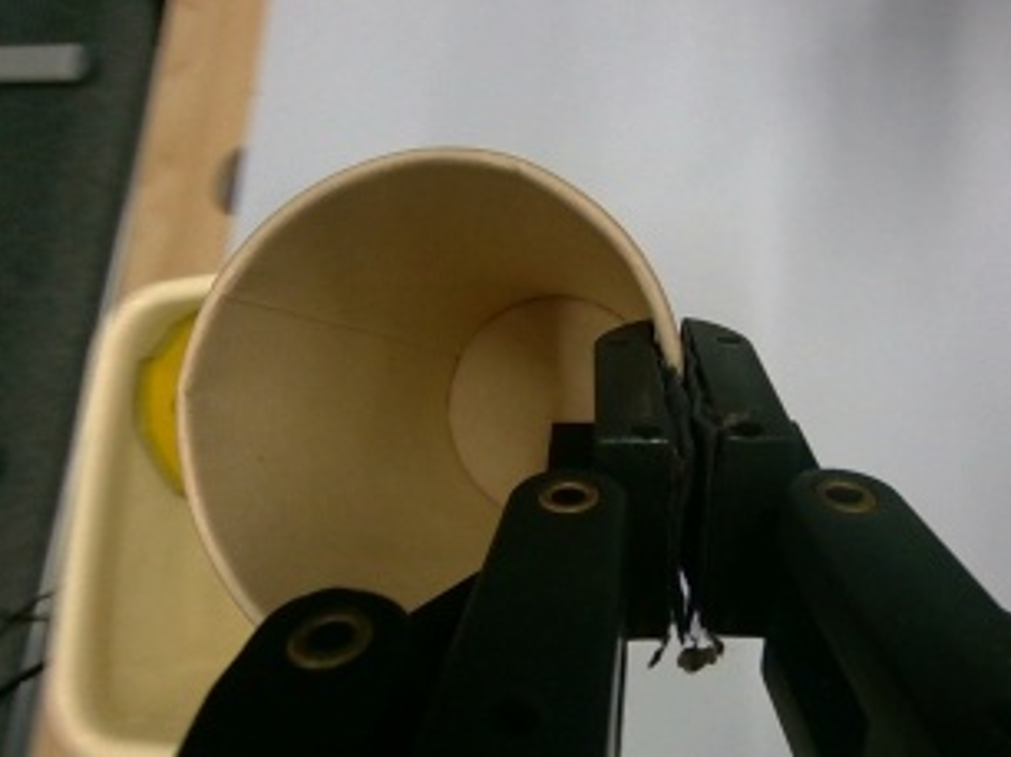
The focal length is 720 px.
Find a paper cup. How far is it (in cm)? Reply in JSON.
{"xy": [414, 302], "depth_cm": 15.0}
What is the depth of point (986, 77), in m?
0.352
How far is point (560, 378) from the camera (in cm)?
17.6
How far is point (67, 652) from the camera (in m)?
0.227
